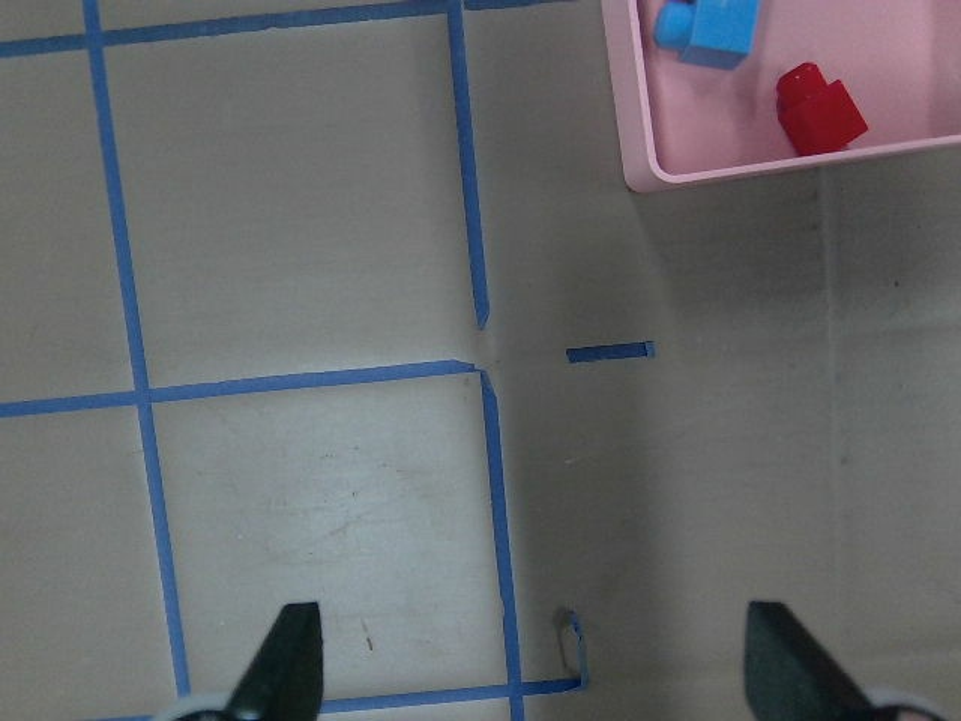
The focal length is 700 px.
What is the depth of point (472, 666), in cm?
50.3
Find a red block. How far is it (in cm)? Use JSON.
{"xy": [819, 116], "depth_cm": 43.4}
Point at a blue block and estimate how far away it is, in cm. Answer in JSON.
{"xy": [712, 30], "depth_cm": 42.6}
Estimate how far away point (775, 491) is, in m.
0.49
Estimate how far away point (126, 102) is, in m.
0.46
